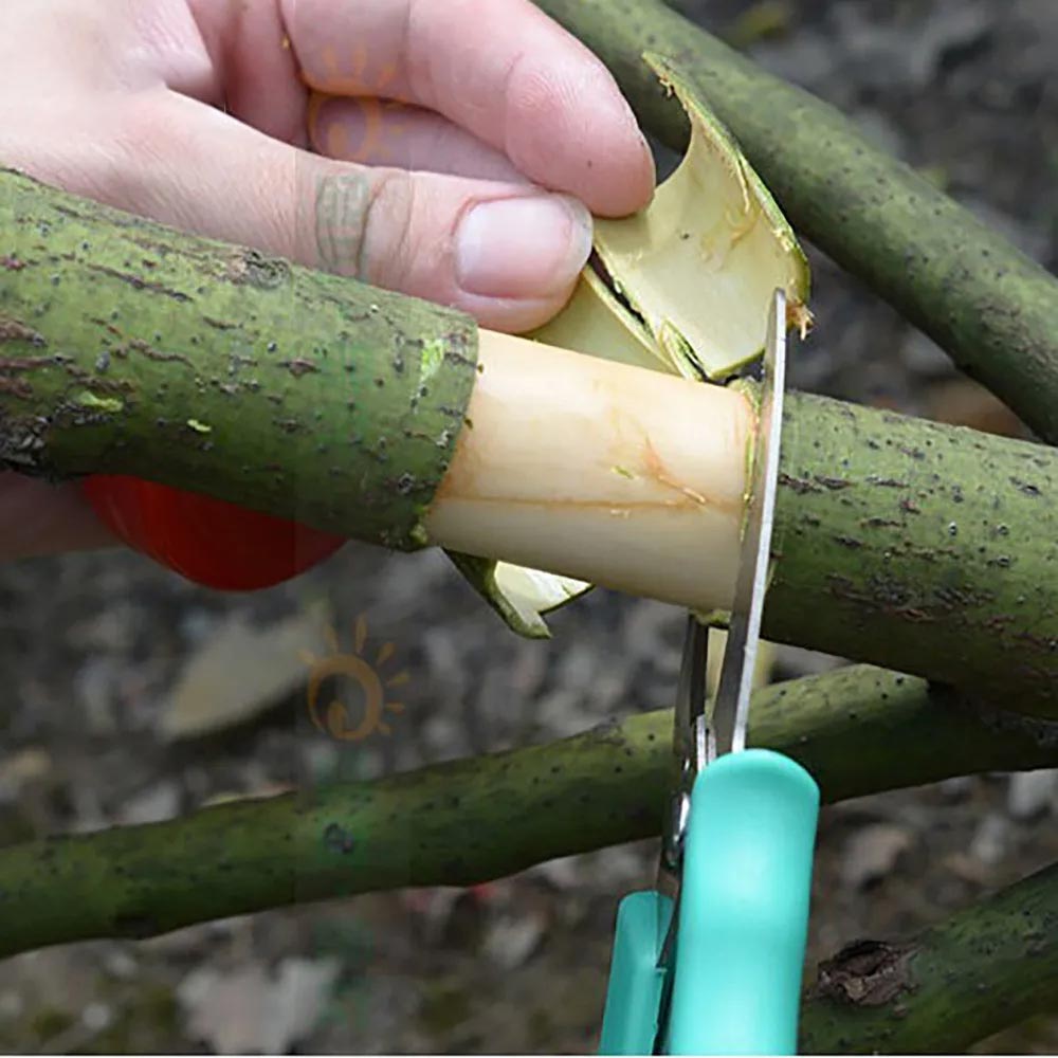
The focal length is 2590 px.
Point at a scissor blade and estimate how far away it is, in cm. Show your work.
Location: (754, 550)
Edge pixels: (729, 750), (783, 293)
Size in pixels = sqrt((783 - 729)^2 + (750 - 293)^2) = 460 px
True size ≈ 5.6 cm
Distance = focal length * true size / size in pixels = 2590 * 5.6 / 460 = 31.5 cm
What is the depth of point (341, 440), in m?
0.32
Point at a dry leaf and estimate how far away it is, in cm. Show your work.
Location: (239, 674)
Edge pixels: (161, 729), (324, 615)
Size in pixels = sqrt((324 - 161)^2 + (729 - 615)^2) = 199 px
True size ≈ 5.1 cm
Distance = focal length * true size / size in pixels = 2590 * 5.1 / 199 = 66.4 cm
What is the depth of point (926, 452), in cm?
32.4
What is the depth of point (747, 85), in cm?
44.1
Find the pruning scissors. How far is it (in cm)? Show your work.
Location: (722, 835)
Edge pixels: (700, 1052), (780, 290)
Size in pixels = sqrt((780 - 700)^2 + (1052 - 290)^2) = 766 px
True size ≈ 8.5 cm
Distance = focal length * true size / size in pixels = 2590 * 8.5 / 766 = 28.7 cm
